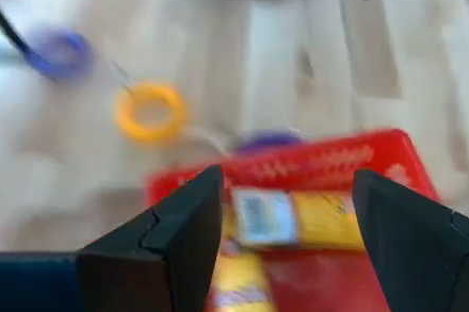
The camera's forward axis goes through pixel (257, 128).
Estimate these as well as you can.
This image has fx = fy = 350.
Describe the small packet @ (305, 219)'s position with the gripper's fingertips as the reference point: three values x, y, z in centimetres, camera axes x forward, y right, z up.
(9.0, 1.8, -3.4)

